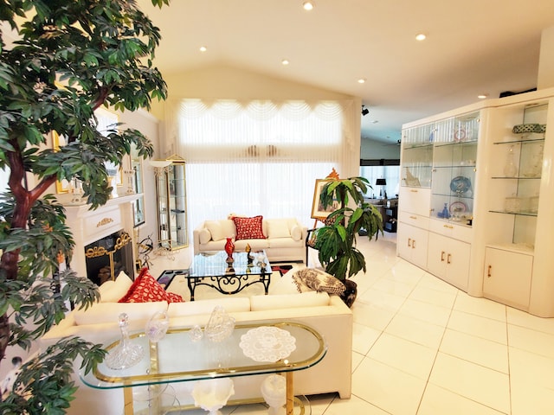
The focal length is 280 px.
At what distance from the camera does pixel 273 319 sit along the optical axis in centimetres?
177

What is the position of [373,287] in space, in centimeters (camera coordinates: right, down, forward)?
(129, 107, 381)

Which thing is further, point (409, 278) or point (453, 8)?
point (409, 278)

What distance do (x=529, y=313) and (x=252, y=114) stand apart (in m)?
5.29

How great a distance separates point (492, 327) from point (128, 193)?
15.2 feet

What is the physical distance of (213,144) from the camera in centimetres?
593

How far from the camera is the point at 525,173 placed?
3334mm

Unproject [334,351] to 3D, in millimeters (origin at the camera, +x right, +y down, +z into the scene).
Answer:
(371, 928, 1835)

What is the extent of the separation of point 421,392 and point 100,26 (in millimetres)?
2700

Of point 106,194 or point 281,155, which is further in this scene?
point 281,155

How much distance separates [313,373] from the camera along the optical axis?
1852 mm

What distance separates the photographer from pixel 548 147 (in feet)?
9.45

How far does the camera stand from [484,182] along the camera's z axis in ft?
11.1

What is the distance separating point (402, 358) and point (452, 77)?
159 inches

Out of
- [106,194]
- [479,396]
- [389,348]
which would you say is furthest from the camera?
[389,348]

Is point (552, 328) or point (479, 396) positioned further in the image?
point (552, 328)

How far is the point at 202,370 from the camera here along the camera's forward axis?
139 centimetres

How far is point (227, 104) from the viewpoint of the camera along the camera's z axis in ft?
19.1

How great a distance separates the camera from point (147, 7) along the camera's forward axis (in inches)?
130

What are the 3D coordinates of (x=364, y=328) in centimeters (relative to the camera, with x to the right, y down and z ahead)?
(86, 119, 280)

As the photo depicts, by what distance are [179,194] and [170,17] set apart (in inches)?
122

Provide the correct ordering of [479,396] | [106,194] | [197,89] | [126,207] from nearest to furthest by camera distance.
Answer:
[106,194]
[479,396]
[126,207]
[197,89]

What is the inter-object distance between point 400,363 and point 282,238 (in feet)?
9.45
